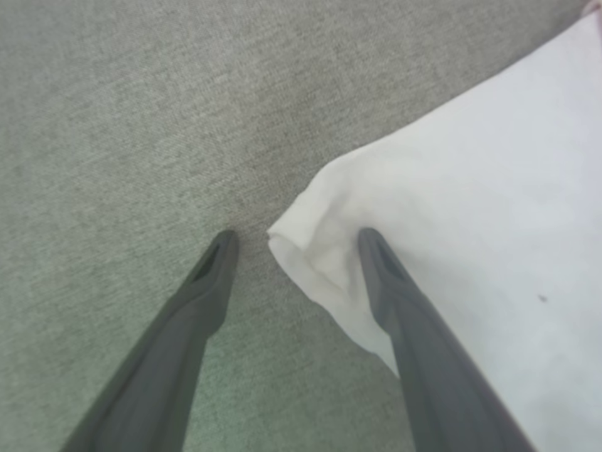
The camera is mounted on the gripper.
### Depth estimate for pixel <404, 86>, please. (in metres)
0.097 metres

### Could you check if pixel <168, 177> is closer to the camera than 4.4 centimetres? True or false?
False

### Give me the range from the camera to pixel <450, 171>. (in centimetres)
9.3 centimetres

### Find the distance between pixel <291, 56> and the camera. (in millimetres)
102 millimetres

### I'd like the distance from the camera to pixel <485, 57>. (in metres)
0.094 metres

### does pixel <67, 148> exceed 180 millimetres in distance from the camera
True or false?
False

